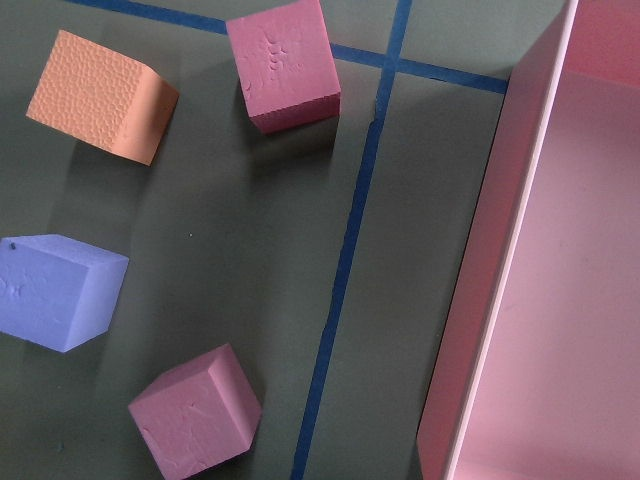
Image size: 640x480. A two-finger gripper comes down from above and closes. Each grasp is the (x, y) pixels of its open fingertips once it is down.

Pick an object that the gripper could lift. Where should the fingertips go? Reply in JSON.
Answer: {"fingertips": [[103, 161], [115, 42]]}

